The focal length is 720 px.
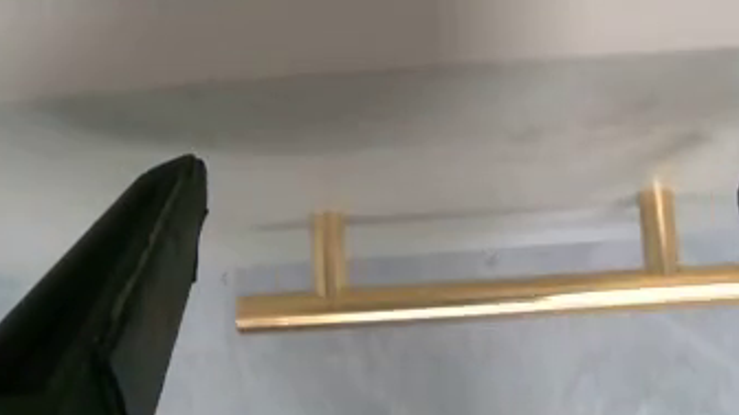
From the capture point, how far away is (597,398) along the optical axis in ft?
2.08

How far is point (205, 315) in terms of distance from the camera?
692 mm

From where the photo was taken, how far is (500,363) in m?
0.65

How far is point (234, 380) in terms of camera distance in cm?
68.0

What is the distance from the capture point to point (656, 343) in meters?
0.64

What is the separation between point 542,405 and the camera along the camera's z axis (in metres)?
0.64

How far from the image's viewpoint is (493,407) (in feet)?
2.12

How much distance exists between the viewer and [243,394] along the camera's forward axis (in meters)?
0.68

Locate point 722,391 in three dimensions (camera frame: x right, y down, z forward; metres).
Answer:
(0.315, 0.165, 0.622)

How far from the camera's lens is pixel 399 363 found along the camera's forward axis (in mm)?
662
